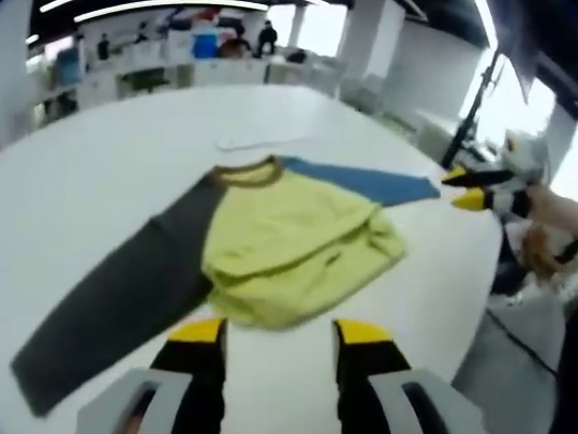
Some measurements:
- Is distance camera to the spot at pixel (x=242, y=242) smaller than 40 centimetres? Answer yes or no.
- yes
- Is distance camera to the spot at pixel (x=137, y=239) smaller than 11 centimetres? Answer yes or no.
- no
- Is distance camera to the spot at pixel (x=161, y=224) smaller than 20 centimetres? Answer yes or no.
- no
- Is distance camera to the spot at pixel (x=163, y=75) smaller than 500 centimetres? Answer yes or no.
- yes
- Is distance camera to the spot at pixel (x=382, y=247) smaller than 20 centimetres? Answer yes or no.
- no
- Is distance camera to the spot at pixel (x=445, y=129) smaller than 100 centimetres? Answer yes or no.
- no
